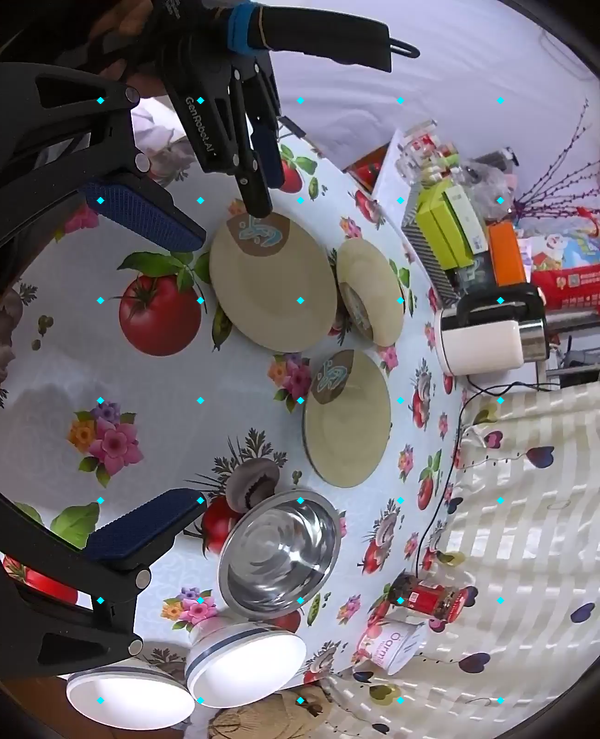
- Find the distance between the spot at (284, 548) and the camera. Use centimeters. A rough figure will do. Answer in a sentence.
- The depth is 24 centimetres.
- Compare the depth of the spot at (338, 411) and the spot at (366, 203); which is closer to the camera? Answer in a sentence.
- The nearer one is the spot at (338, 411).
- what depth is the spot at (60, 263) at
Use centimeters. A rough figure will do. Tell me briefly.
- About 15 centimetres.
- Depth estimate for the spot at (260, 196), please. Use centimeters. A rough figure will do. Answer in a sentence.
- The spot at (260, 196) sits about 17 centimetres away.
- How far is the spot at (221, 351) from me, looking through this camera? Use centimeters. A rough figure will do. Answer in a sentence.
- The spot at (221, 351) sits about 23 centimetres away.
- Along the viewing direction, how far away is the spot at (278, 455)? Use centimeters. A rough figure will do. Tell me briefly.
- 25 centimetres, roughly.
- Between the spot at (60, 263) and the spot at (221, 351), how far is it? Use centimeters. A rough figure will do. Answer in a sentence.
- The distance is about 15 centimetres.
